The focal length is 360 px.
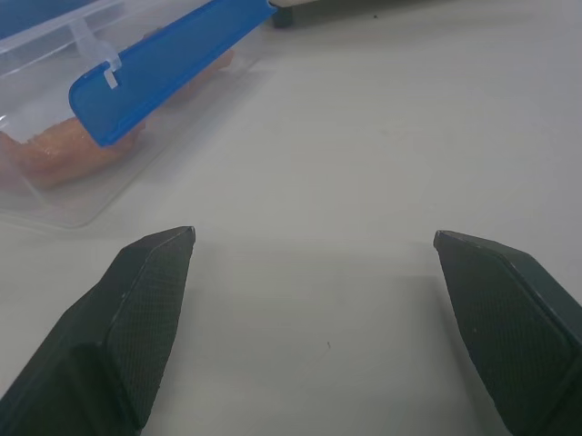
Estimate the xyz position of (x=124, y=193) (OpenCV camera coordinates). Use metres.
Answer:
(-0.076, -0.012, 0.162)

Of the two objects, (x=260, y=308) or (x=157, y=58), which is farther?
(x=157, y=58)

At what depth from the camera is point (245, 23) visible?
200 millimetres

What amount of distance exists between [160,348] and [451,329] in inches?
3.03

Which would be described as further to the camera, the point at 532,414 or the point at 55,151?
the point at 55,151

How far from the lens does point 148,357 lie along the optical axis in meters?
0.069

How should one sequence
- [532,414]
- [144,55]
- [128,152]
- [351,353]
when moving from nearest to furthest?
[532,414], [351,353], [144,55], [128,152]

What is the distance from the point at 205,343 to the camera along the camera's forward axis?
0.104m

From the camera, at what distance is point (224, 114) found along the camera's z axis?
213 mm

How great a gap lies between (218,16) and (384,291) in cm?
15.9

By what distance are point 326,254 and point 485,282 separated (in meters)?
0.057

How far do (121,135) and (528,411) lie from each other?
0.471 ft

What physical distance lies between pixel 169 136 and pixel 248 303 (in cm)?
12.5

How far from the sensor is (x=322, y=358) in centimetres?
9.9

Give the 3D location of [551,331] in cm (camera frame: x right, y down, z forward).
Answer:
(4.3, 1.9, 5.9)

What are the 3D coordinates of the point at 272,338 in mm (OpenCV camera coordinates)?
(-5, 35, 104)

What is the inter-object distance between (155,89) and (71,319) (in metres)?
0.111

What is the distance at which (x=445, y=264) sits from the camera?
0.092 meters

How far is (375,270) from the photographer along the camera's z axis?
11.8cm

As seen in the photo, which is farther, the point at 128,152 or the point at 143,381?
the point at 128,152

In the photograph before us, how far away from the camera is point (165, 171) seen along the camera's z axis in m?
0.174

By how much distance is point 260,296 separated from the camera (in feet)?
0.377

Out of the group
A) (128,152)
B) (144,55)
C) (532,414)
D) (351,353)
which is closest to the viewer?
(532,414)
